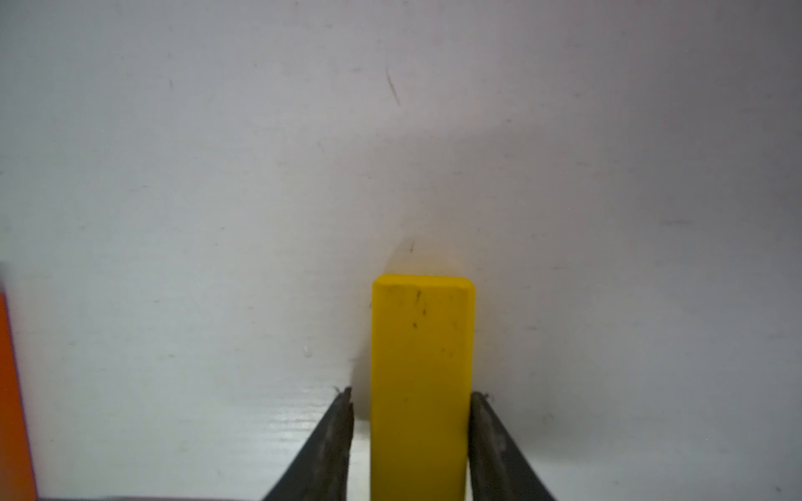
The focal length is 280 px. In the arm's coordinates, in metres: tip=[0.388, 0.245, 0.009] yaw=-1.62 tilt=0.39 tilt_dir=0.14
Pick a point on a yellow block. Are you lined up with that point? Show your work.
Yellow block: at (421, 381)
Spot straight below the gripper: (415, 412)
Error right in the picture ≈ 0.001 m
Error up in the picture ≈ 0.017 m
Picture right, in the arm's axes = (cos(yaw), sin(yaw)) = (cos(-1.62), sin(-1.62)) = (-0.049, -0.999)
Picture up, in the arm's axes = (-sin(yaw), cos(yaw)) = (0.999, -0.049)
Move = error right × picture right + error up × picture up = 0.001 × (-0.049, -0.999) + 0.017 × (0.999, -0.049) = (0.017, -0.002) m
Goal = tip + move = (0.388, 0.245) + (0.017, -0.002) = (0.405, 0.243) m
Distance to move = √(0.017² + (-0.002)²) = 0.017 m
Lined up (within 0.02 m)? 0.017 < 0.02, so yes
